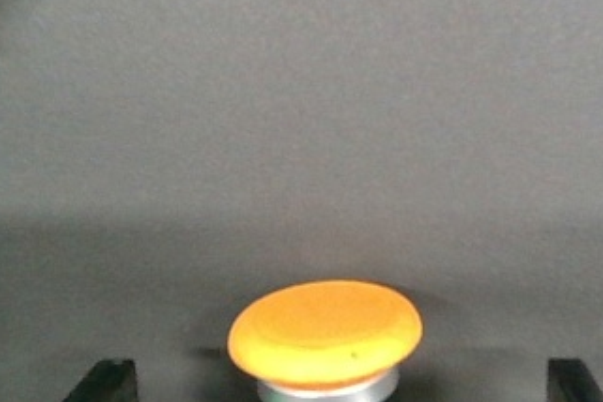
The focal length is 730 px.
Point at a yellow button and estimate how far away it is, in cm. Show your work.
Pixel: (322, 335)
Edges: (230, 348), (420, 321)
Size in pixels = √((420 − 230)² + (348 − 321)²) = 192 px
Real size ≈ 3.8 cm
Distance = focal length × real size / size in pixels = 730 × 3.8 / 192 = 14.4 cm
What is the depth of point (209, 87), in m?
0.162
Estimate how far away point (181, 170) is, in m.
0.164
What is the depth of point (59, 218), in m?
0.165
